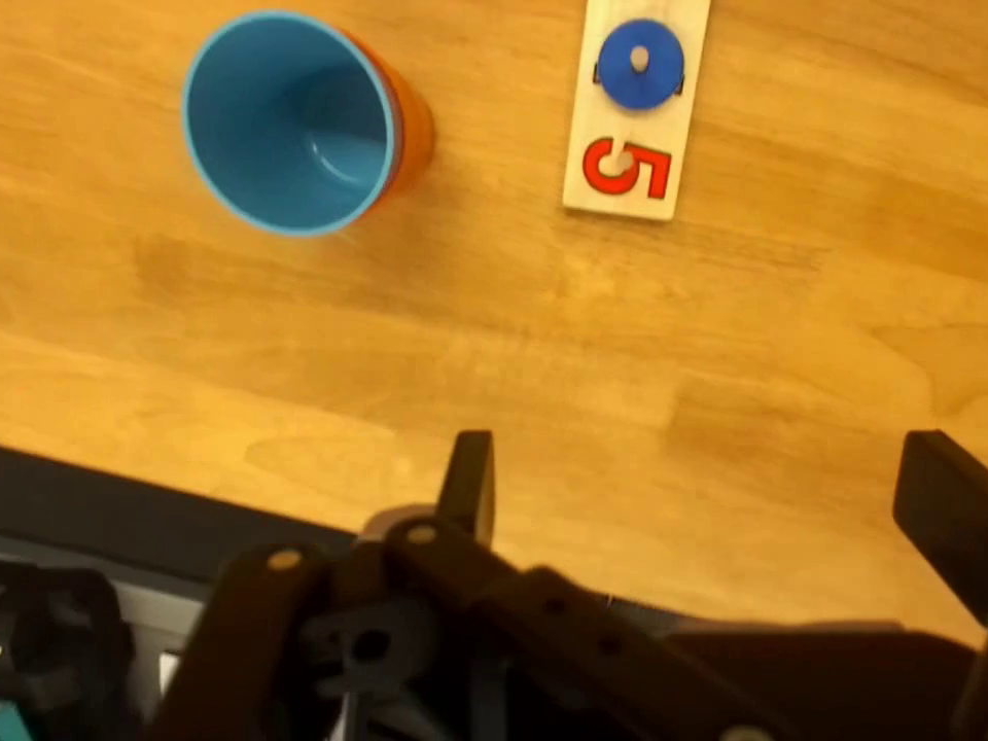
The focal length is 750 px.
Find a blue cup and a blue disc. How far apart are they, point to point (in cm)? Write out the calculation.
Blue cup: pixel (280, 122), depth: about 34.7 cm
Blue disc: pixel (627, 91), depth: about 34.0 cm
Offset in the image plane: about 15.9 cm
Depth offset = 34.7 - 34.0 = 0.7 cm
Distance = sqrt(offset in the image plane^2 + depth offset^2) = sqrt(15.9^2 + 0.7^2) = 15.9 cm
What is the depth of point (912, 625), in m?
0.429
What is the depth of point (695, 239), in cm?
37.7
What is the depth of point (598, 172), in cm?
36.0
